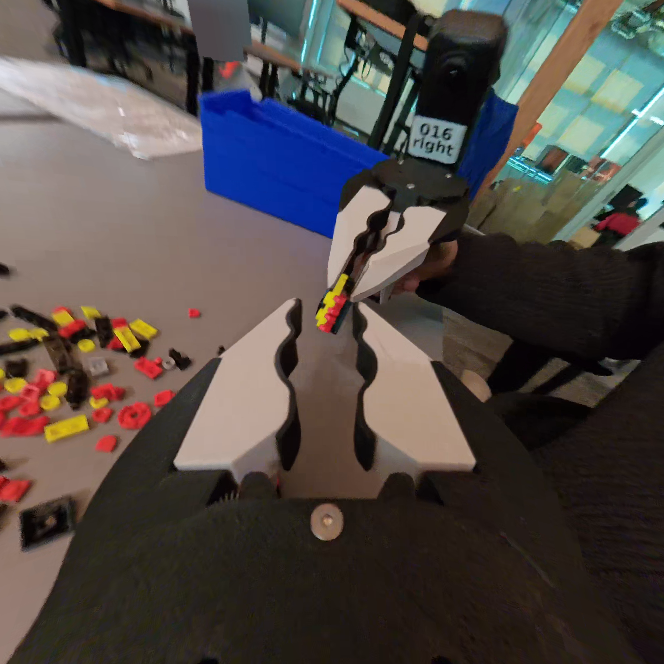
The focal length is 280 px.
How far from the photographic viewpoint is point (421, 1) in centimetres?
447.2

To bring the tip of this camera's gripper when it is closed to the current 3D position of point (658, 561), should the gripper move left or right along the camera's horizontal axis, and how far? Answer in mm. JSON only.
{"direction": "right", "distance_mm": 155}

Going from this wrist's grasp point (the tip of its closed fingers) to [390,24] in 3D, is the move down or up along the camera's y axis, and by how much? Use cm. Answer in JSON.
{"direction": "up", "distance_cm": 127.0}

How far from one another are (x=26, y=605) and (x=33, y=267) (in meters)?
0.215

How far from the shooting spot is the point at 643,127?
3.828 m

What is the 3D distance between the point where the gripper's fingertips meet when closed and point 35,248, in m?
0.254

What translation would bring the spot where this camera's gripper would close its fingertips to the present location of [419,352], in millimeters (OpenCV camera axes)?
(31, 22, -54)

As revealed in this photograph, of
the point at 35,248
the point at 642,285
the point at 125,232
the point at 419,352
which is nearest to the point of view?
the point at 419,352

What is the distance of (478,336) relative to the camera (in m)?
1.872

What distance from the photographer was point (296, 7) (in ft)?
13.813

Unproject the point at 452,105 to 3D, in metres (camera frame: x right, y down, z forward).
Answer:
(0.081, -0.153, 0.188)

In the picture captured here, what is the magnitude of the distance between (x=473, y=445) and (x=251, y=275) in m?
0.276

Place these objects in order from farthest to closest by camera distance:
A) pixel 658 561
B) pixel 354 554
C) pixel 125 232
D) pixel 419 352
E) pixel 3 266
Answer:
pixel 125 232, pixel 3 266, pixel 658 561, pixel 419 352, pixel 354 554

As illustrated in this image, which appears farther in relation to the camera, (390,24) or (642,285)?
(390,24)

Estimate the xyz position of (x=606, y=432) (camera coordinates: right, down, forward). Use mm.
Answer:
(185, 68, 188)

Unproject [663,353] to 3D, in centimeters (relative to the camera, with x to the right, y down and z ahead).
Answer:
(25.5, 1.7, 21.4)

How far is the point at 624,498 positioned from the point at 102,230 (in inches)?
17.29

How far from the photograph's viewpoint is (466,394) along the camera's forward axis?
82 millimetres

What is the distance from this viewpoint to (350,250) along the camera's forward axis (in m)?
0.161

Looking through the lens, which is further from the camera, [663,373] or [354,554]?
[663,373]

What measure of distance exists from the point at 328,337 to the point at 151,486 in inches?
8.81

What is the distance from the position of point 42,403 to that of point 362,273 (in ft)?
0.623

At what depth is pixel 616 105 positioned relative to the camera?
4045 millimetres

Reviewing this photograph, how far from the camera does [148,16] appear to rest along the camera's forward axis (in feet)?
4.906

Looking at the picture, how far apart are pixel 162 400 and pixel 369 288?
146 millimetres

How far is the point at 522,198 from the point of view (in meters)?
3.564

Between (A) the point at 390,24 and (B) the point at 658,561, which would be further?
(A) the point at 390,24
